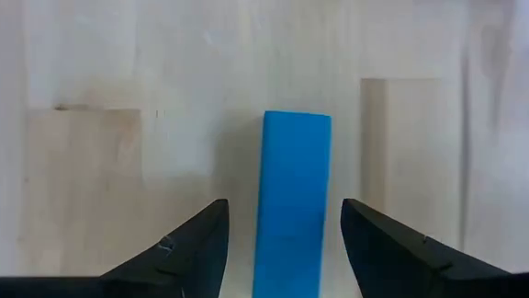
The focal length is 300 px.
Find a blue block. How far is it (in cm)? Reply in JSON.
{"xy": [292, 213], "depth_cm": 10.3}
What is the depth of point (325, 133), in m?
0.102
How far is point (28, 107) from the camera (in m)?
0.110
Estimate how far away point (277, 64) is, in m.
0.115
